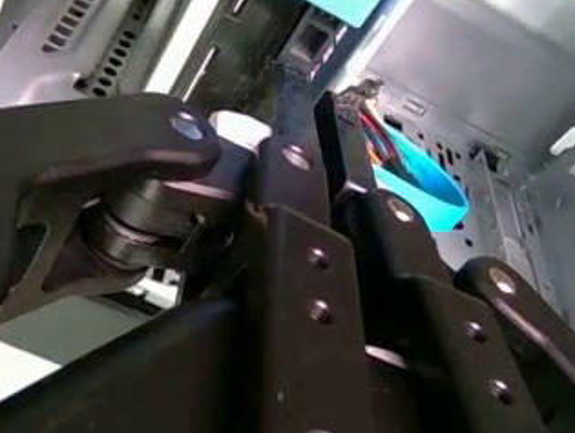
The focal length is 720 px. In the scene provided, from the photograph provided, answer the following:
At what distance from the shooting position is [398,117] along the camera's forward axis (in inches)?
13.28

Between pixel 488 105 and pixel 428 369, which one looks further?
pixel 488 105

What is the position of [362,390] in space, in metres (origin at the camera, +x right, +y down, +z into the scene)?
(0.008, 0.018, 0.077)

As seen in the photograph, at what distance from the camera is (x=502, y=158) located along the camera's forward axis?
1.178 feet

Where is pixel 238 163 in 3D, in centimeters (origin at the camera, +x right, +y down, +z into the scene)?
(-0.8, -0.9, 11.8)

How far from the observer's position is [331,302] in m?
0.088

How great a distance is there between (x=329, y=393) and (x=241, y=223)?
0.038 metres

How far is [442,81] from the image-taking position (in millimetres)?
337

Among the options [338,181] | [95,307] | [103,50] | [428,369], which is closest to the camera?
[428,369]

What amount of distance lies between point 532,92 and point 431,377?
0.276 m

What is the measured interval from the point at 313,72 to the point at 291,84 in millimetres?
17

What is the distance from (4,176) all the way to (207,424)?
3.7 centimetres

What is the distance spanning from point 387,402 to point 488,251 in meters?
0.224

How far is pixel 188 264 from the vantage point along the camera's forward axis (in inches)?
4.46

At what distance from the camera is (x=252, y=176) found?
113 mm

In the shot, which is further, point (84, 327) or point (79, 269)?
point (84, 327)

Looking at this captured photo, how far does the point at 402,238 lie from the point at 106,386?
0.202 feet

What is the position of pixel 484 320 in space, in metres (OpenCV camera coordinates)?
(0.027, 0.014, 0.100)

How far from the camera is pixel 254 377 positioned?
2.90 inches

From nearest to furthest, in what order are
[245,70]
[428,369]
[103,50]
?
[428,369] → [245,70] → [103,50]

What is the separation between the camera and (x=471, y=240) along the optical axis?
0.303 meters

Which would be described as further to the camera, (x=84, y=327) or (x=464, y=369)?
(x=84, y=327)

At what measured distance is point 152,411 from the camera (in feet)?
0.231
